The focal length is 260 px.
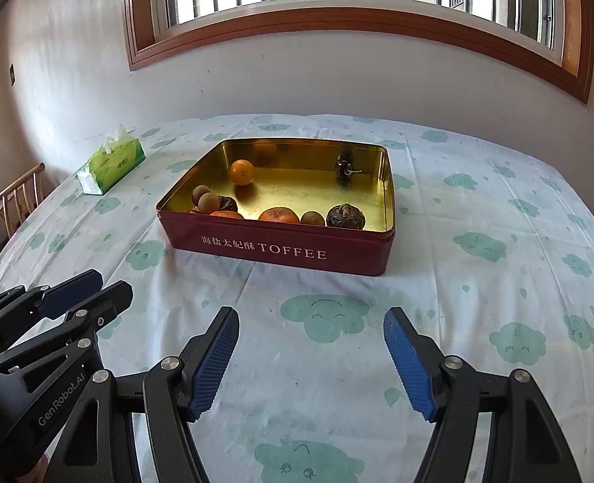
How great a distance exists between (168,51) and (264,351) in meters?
0.924

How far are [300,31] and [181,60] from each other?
16.13 inches

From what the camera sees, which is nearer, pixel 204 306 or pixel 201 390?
pixel 201 390

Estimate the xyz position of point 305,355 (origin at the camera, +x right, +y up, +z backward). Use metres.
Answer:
(0.005, -0.084, -0.177)

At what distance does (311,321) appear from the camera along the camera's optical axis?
19.8 centimetres

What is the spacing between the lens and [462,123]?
54.4 cm

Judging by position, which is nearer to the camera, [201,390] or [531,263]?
[201,390]

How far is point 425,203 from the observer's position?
29.7 cm

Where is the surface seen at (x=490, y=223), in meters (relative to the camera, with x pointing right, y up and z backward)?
(0.249, 0.025, -0.265)

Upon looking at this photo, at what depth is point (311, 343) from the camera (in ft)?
0.603

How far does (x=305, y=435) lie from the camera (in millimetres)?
134

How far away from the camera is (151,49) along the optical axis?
60.4cm

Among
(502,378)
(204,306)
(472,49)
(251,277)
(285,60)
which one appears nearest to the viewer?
(502,378)

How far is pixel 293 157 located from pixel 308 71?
41.2 cm

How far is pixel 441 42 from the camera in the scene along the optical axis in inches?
16.54

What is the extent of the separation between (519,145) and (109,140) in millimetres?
1019

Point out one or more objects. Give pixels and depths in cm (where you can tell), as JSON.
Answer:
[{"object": "small brown fruit", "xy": [313, 218]}, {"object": "dark round fruit", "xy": [345, 164], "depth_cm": 33.3}, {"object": "dark wrinkled fruit", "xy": [346, 215], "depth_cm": 24.8}]

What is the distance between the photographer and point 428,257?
23.4 centimetres
